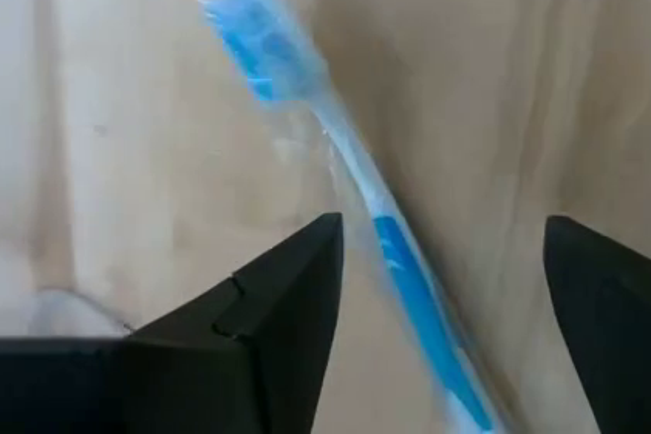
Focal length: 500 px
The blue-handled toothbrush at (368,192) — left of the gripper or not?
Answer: Yes.
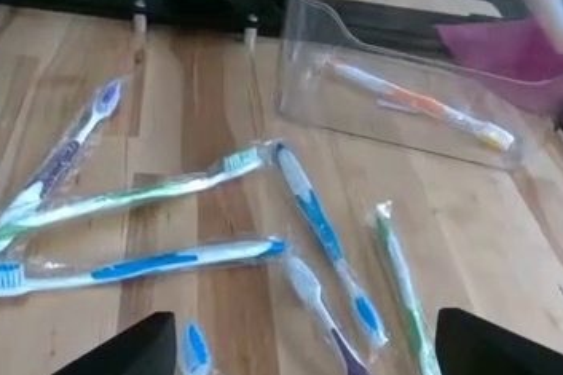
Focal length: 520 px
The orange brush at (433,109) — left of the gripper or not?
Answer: No.
